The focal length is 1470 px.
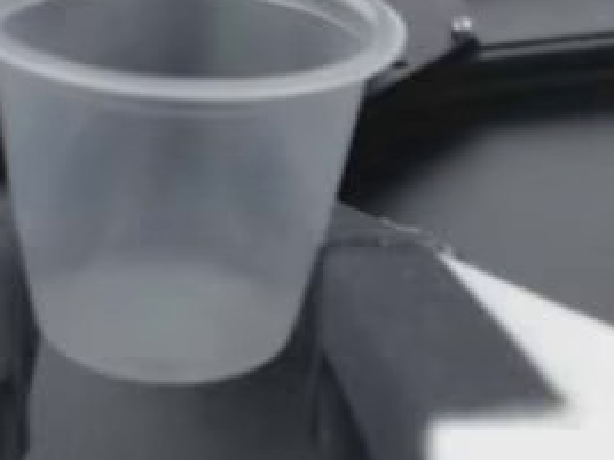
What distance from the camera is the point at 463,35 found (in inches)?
23.58

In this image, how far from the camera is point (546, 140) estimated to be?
0.562 metres

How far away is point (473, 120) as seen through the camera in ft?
1.914

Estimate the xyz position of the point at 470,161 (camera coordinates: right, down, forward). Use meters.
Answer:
(0.061, -0.026, 0.553)

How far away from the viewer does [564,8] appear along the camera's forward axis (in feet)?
2.215

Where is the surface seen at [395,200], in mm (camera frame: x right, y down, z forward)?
(32, -11, 533)

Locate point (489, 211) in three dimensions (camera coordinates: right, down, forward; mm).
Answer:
(63, -7, 518)

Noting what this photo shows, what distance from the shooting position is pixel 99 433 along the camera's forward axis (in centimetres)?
42.9

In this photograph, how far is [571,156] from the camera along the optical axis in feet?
1.798

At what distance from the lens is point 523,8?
68.1 centimetres

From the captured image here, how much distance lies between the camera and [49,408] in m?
0.442

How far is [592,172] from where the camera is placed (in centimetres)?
53.5
